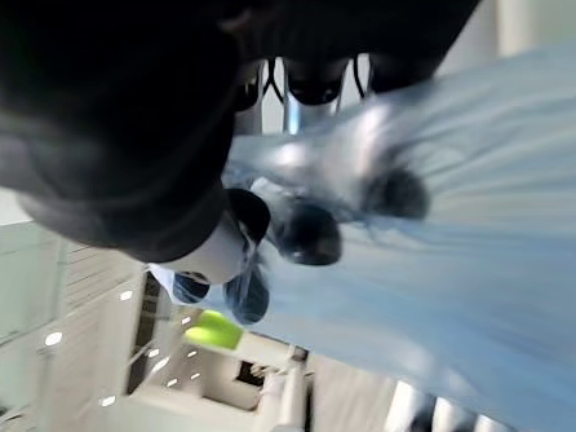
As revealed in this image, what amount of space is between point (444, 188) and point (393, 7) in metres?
0.061

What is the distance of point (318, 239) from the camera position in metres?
0.130

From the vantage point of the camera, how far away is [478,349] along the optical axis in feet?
0.452

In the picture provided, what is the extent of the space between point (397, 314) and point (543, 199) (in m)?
0.053

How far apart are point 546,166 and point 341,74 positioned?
57 millimetres

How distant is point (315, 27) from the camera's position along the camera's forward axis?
3.10 inches

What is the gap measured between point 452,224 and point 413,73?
5.8cm

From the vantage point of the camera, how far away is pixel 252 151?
5.29 inches

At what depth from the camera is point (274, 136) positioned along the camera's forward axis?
0.138 m

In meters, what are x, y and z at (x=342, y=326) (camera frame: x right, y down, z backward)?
(0.020, 0.041, -0.153)

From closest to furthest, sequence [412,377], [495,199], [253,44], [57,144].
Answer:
[57,144] → [253,44] → [495,199] → [412,377]

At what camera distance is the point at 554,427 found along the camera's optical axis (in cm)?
15.0

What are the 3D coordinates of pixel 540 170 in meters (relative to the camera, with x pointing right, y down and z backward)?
(0.054, -0.009, -0.100)

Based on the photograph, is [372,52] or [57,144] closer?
[57,144]

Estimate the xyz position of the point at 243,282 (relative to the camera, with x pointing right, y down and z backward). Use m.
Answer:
(-0.014, 0.021, -0.125)

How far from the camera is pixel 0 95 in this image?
1.46 inches

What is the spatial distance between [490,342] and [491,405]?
3.2cm

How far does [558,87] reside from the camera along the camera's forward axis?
100mm

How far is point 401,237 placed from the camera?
139 mm

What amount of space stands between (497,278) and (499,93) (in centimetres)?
6.1

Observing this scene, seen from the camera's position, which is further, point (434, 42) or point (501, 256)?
point (501, 256)

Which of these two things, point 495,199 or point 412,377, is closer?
point 495,199

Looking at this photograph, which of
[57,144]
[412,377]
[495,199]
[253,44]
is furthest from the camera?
[412,377]
